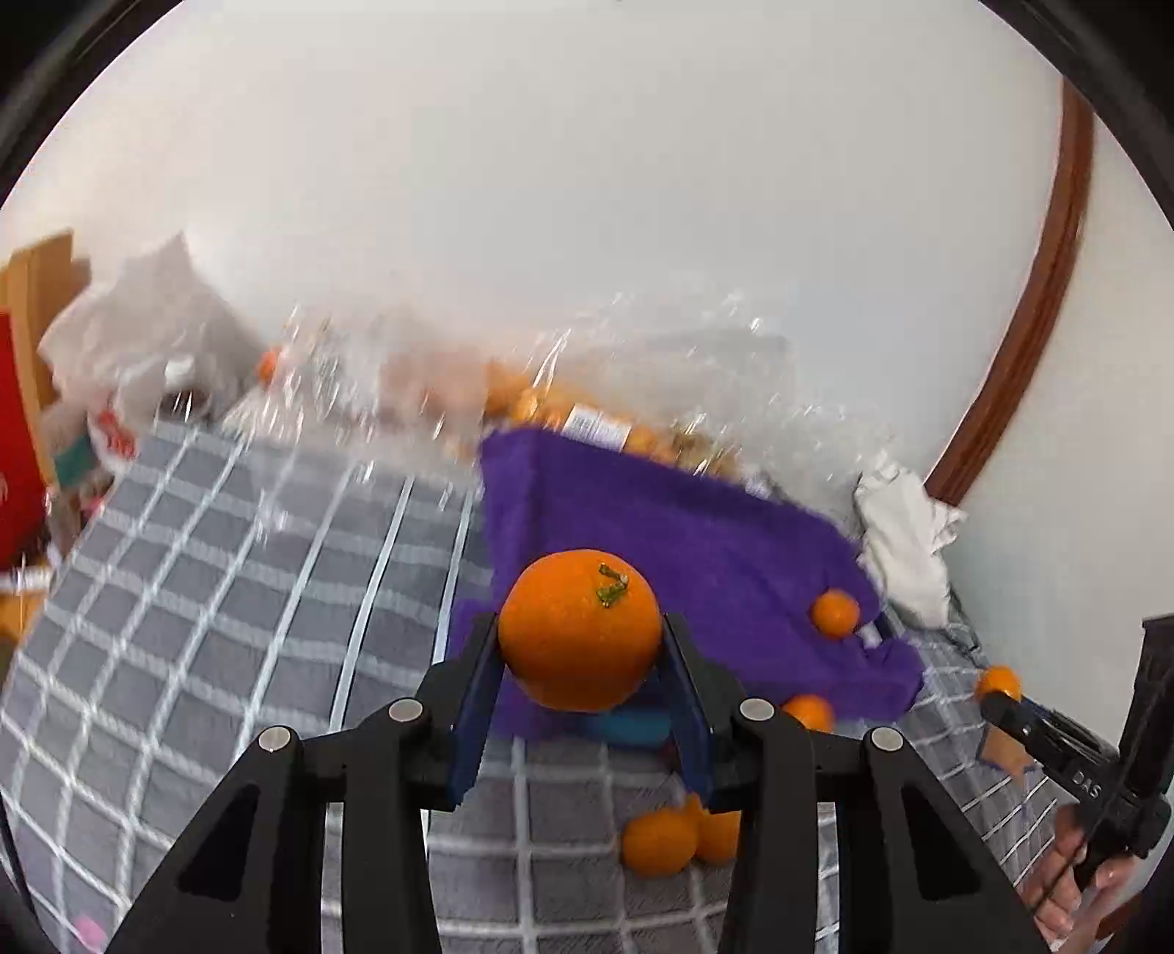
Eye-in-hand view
Does a 6 cm opening suffice to grasp the orange at x=580, y=617 across its width? (yes/no) Yes
Judging from the image, how far is the big purple towel at x=735, y=561 from the orange at x=580, y=617? Around 29.4 cm.
Find the distance between the orange at x=580, y=617 and the camera. About 10.0 cm.
From this vantage point, how far off is the big purple towel? Depth: 36.3 cm.
